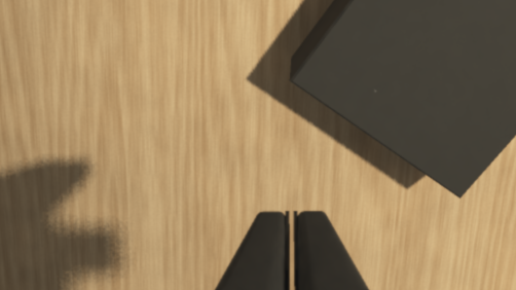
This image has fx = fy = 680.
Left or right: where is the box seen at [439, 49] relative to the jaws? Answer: right
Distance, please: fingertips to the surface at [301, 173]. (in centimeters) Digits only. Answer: 14.2
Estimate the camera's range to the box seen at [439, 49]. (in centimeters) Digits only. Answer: 23.2
